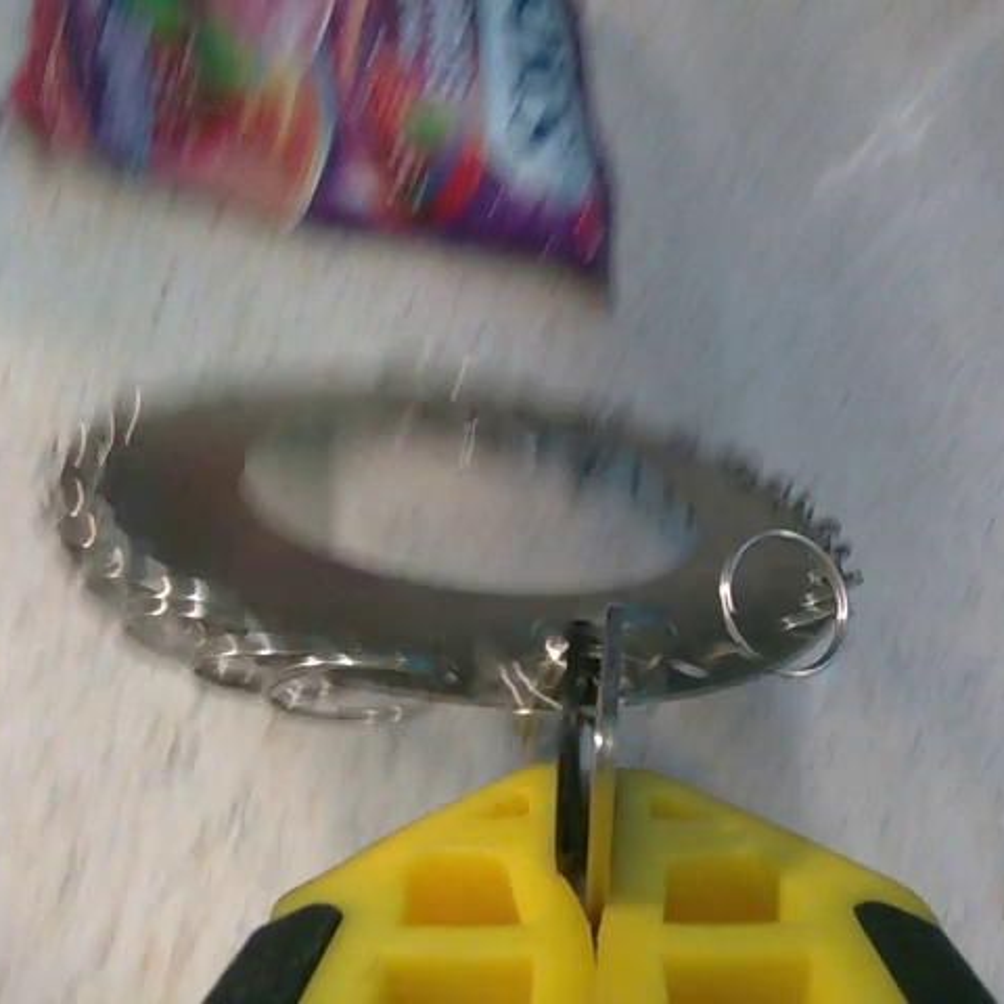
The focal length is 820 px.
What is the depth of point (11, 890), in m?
0.15
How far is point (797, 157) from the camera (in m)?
0.34
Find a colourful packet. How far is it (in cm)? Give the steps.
Position in the image: (396, 116)
Edges: (30, 45), (597, 141)
Apparent span = sqrt((597 - 30)^2 + (141 - 45)^2) = 575 px
True span: about 14.6 cm
Distance = focal length * true span / apparent span = 820 * 14.6 / 575 = 20.8 cm
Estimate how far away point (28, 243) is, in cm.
18.7
